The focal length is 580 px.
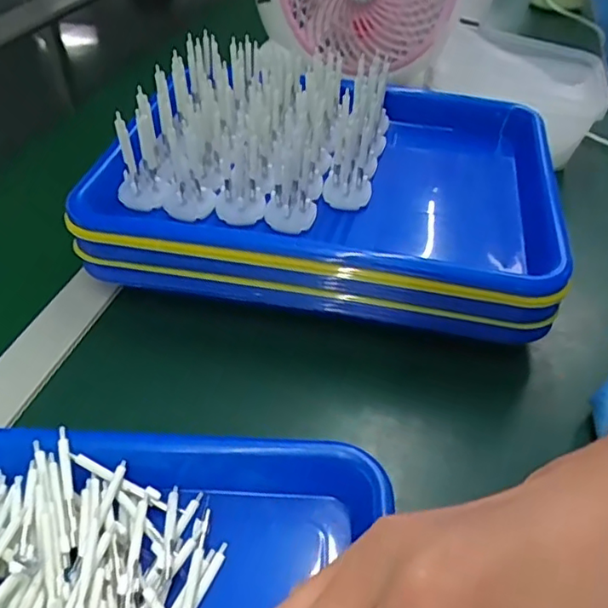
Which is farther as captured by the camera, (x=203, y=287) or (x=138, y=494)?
(x=203, y=287)

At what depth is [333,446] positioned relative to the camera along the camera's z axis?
306 millimetres

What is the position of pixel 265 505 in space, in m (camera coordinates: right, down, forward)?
(-0.020, 0.106, 0.306)

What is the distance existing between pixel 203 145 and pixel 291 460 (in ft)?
0.795

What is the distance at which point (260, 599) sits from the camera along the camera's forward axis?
0.272 m

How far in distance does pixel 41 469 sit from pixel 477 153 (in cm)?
40.2

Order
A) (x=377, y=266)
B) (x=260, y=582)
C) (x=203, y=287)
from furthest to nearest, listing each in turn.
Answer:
(x=203, y=287) > (x=377, y=266) > (x=260, y=582)

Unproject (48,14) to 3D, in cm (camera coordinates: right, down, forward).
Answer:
(-52.2, -58.9, 118.5)

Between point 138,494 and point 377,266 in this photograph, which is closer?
point 138,494

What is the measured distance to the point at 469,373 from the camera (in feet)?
1.264

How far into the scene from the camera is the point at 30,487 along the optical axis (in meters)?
0.283

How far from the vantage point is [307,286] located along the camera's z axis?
36.9 centimetres

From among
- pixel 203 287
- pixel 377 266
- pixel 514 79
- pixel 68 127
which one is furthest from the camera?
pixel 68 127

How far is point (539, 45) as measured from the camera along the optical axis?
49.6cm

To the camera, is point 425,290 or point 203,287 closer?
point 425,290

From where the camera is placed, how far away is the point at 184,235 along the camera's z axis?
366 millimetres

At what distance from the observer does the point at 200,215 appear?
405 millimetres

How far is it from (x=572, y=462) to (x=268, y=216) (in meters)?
0.246

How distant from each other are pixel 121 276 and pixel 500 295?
24.5cm

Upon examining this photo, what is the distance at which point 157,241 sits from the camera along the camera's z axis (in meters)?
0.369

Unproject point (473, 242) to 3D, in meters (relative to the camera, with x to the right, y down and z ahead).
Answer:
(0.118, -0.043, 0.407)

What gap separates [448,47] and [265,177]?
233 millimetres

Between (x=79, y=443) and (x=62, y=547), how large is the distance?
0.052m
